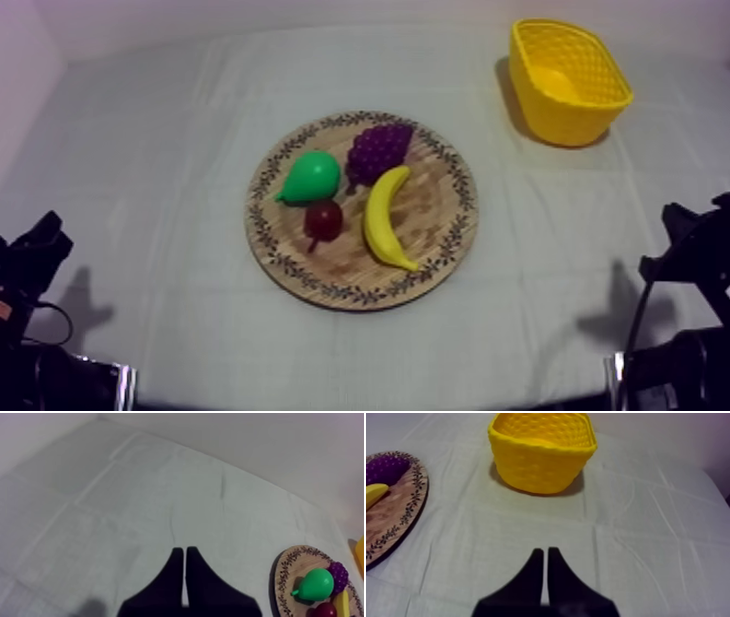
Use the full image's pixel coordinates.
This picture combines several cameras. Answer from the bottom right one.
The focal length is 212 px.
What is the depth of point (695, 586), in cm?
31.0
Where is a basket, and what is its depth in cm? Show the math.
Position in the image: (539, 467)
Opposite edges: (492, 453), (593, 453)
Size in pixels = 593 − 492 = 101 px
True size ≈ 16.0 cm
Distance from the camera = focal length × true size ÷ size in pixels = 212 × 16.0 ÷ 101 = 33.6 cm
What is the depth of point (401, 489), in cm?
30.9
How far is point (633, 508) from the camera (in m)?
0.409
